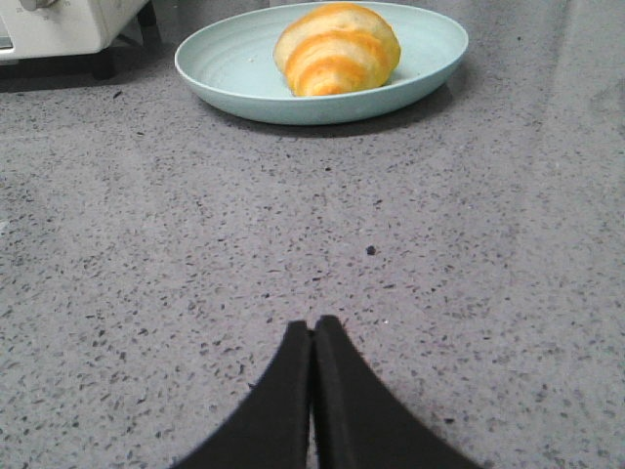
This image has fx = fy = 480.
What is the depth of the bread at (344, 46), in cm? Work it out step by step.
Physical size ≈ 8.2 cm
Endpoints: (273, 56), (397, 40)
Size in pixels = sqrt((397 - 273)^2 + (56 - 40)^2) = 125 px
Depth = focal length * physical size / size in pixels = 480 * 8.2 / 125 = 31.5 cm
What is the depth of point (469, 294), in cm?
17.8
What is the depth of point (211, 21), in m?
0.500
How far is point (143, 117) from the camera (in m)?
0.319
